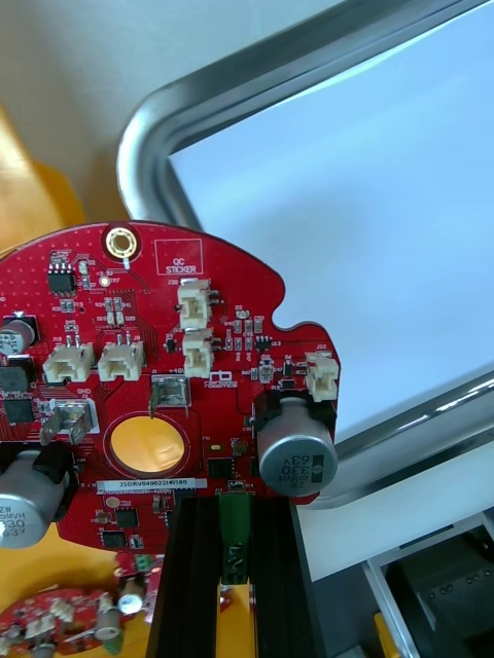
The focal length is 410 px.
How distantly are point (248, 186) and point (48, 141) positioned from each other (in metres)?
0.101

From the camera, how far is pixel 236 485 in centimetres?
10.4

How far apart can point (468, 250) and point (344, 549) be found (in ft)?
0.810

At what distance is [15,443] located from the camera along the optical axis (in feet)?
0.320

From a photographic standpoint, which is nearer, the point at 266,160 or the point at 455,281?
the point at 266,160

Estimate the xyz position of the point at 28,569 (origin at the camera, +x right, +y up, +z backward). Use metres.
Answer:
(-0.147, -0.176, -0.280)

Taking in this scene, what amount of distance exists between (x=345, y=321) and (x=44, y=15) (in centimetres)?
21.6

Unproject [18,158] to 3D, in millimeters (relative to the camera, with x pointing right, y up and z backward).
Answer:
(-106, 78, -194)

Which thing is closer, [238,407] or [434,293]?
[238,407]

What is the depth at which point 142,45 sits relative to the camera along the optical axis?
0.187 m

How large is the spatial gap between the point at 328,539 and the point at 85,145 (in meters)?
0.320

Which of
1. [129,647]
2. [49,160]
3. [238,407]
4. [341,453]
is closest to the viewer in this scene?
[238,407]

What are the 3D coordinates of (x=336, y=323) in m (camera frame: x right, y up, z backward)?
(0.060, -0.003, -0.247)

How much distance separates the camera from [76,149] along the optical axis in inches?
7.82

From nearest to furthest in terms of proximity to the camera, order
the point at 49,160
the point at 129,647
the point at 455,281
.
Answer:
the point at 49,160 < the point at 455,281 < the point at 129,647

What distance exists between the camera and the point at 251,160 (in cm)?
20.8

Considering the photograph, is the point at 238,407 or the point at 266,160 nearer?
the point at 238,407

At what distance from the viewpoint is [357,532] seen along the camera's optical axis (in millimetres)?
317

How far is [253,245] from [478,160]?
0.134m

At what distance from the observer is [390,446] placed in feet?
0.884

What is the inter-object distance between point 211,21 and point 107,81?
0.057 meters

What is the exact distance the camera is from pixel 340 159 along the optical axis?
0.701 ft

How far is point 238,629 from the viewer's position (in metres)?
0.291
